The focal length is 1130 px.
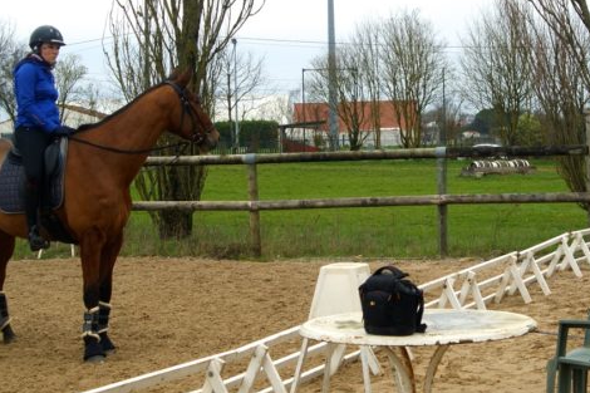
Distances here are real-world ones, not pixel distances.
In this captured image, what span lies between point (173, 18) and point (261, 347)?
10362 mm

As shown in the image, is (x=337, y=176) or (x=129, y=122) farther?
(x=337, y=176)

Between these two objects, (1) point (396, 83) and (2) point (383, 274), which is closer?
(2) point (383, 274)

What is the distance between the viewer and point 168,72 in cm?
1620

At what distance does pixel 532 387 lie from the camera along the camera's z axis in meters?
7.05

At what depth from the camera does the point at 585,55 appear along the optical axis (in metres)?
14.8

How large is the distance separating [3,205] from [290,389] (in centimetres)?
366

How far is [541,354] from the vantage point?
26.2 ft

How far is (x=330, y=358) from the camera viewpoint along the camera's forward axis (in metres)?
6.70

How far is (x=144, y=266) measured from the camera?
44.7ft

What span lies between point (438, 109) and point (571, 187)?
31462mm

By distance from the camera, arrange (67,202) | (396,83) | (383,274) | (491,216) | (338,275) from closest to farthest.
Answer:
(383,274)
(338,275)
(67,202)
(491,216)
(396,83)

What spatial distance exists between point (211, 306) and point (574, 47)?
6.74 m

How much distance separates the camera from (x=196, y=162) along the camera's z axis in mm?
15284

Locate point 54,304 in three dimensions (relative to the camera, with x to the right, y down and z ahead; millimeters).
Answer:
(-2317, 1047, 11230)

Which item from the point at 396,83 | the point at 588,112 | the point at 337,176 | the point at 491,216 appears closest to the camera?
the point at 588,112

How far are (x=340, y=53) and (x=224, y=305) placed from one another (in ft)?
121

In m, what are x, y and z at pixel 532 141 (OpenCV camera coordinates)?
(7.89, -1.84, 37.06)

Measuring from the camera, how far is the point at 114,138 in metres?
8.79

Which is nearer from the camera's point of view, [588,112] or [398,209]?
[588,112]

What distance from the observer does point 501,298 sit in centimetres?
1015

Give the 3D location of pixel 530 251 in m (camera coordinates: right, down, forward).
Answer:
(2.24, 0.53, 10.64)

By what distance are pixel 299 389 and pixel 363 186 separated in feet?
79.5
